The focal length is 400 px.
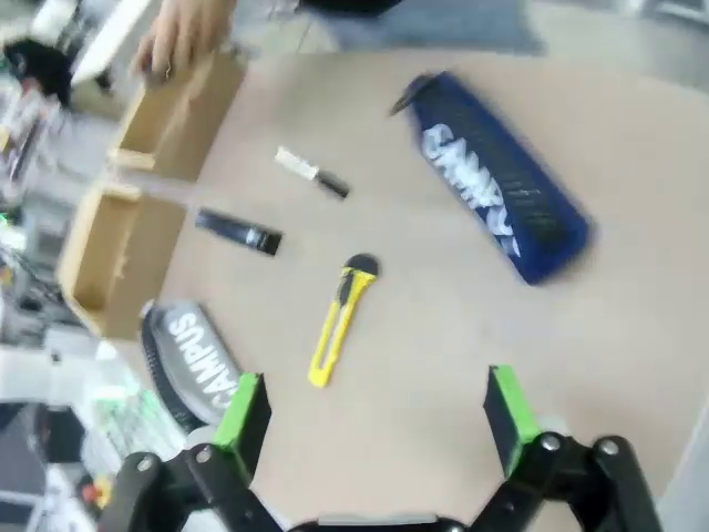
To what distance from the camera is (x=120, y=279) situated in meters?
0.525

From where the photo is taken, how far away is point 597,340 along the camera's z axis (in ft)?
0.951

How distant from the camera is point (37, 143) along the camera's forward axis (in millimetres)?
1539

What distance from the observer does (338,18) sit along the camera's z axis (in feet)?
1.612

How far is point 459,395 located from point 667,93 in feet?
1.230

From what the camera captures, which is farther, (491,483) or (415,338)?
(415,338)

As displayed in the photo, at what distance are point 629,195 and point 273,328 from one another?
404mm

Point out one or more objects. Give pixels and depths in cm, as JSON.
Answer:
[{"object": "yellow utility knife", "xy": [338, 320], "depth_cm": 41.5}]

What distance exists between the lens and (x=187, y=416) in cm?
38.8

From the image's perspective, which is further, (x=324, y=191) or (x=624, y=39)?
(x=624, y=39)

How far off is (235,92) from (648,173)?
611mm

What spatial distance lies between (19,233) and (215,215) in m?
2.029

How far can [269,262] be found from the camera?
484mm

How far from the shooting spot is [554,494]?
0.086 meters

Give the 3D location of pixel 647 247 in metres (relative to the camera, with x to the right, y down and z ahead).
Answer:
(0.255, -0.022, 0.282)

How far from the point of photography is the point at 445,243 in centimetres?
37.9

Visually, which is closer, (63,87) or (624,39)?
(624,39)

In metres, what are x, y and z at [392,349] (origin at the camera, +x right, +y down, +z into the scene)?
(0.036, 0.074, 0.380)
